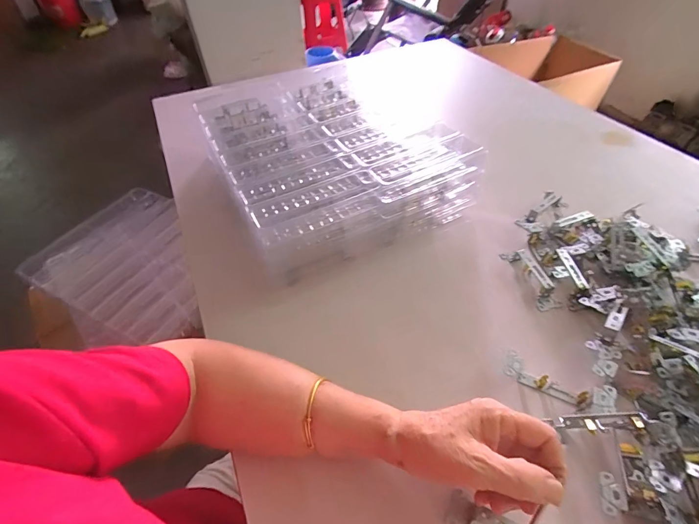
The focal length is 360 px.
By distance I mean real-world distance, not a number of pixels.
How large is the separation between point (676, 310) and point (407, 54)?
104.8 cm

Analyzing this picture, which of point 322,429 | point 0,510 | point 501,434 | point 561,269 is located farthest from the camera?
point 561,269

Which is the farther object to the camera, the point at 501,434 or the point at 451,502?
the point at 451,502

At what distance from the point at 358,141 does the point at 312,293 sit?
0.948 feet

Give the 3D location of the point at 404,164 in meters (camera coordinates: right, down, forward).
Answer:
(0.084, -0.150, 0.548)

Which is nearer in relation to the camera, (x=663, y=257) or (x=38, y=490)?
(x=38, y=490)

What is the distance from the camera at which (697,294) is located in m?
0.434

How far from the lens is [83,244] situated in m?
0.859

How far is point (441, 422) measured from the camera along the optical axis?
293 millimetres

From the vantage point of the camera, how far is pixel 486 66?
3.469ft

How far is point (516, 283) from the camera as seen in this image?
492 millimetres

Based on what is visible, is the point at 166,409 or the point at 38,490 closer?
the point at 38,490

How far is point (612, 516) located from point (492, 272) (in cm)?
28.7

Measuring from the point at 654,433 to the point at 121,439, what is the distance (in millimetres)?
443

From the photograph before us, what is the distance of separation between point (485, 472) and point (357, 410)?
111mm

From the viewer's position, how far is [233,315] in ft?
1.599

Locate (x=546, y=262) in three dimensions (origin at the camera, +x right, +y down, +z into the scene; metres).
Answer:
(0.281, 0.000, 0.507)

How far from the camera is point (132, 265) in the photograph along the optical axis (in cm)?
80.4

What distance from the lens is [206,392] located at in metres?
0.325

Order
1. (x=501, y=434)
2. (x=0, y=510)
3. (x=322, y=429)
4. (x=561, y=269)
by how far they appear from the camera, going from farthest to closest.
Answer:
1. (x=561, y=269)
2. (x=322, y=429)
3. (x=501, y=434)
4. (x=0, y=510)

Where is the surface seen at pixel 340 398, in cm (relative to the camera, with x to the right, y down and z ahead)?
(-0.8, 12.6, 32.9)

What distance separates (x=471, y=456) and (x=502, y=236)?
387 mm

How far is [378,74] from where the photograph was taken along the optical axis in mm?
1227
